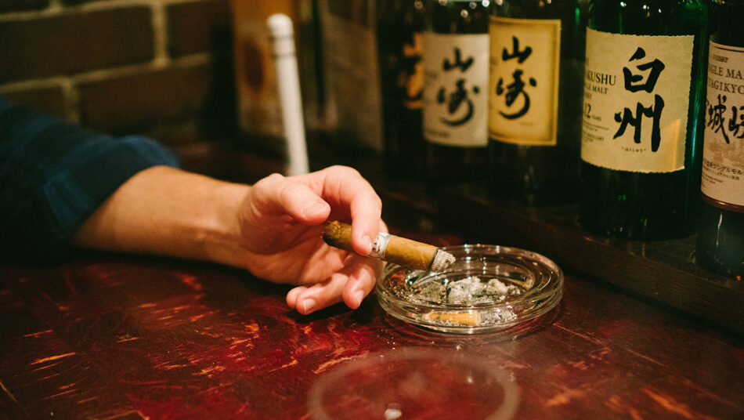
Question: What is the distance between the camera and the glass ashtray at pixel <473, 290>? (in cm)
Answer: It's 68.8 cm away.

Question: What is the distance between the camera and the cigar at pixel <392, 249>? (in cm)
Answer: It's 66.7 cm away.

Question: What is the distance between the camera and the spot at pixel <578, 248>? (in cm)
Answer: It's 73.4 cm away.

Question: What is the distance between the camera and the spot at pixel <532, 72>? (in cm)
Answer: It's 76.0 cm away.

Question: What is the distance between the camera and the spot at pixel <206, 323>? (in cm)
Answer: It's 69.7 cm away.

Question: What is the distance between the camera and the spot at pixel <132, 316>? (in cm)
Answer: It's 71.3 cm away.

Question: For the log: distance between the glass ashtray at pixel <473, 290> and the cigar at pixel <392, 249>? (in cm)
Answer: roughly 5.7 cm

